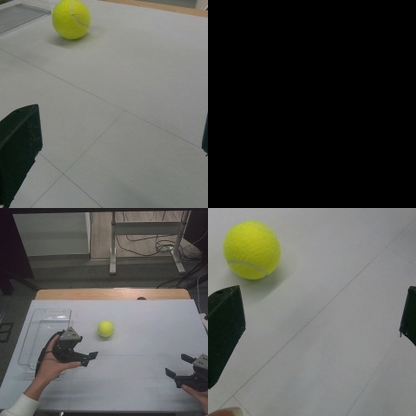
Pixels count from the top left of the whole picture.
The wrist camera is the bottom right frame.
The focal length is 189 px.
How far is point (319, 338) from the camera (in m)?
0.216
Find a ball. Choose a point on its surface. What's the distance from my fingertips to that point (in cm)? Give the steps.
Where the fingertips would meet: pixel (319, 303), depth ≈ 10.8 cm
Ball: pixel (251, 249), depth ≈ 19.8 cm
Forward = object depth - fingertip depth = 19.8 - 10.8 = 9.0 cm
Right of the fingertips ≈ -6.7 cm
Down from the fingertips ≈ -6.2 cm
Total distance = √(forward² + right² + down²) = √(9.0² + (-6.7)² + (-6.2)²) = 12.8 cm
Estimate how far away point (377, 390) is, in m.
0.194
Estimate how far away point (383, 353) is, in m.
0.216
